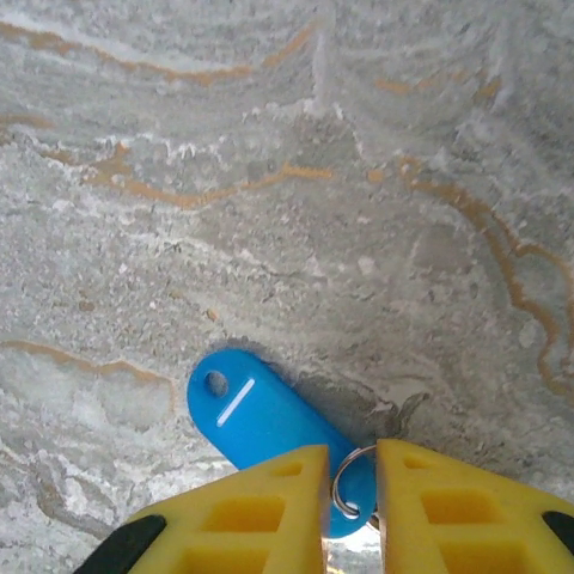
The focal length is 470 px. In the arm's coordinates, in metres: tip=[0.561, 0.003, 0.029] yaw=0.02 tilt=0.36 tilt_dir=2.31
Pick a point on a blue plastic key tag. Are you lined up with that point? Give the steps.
Blue plastic key tag: pixel (264, 423)
Where the gripper would land: (357, 454)
Gap right in the picture: about -0.020 m
Gap up in the picture: about 0.005 m
Picture right, in the arm's axes = (cos(yaw), sin(yaw)) = (cos(0.02), sin(0.02)) = (1.000, 0.020)
Picture up, in the arm's axes = (-sin(yaw), cos(yaw)) = (-0.020, 1.000)
Move = gap right * picture right + gap up * picture up = -0.020 * (1.000, 0.020) + 0.005 * (-0.020, 1.000) = (-0.020, 0.005) m
New position = tip + move = (0.561, 0.003) + (-0.020, 0.005) = (0.541, 0.008) m
Distance to move = sqrt((-0.020)^2 + 0.005^2) = 0.021 m
Lined up (within 0.02 m)? 0.021 >= 0.02, so no
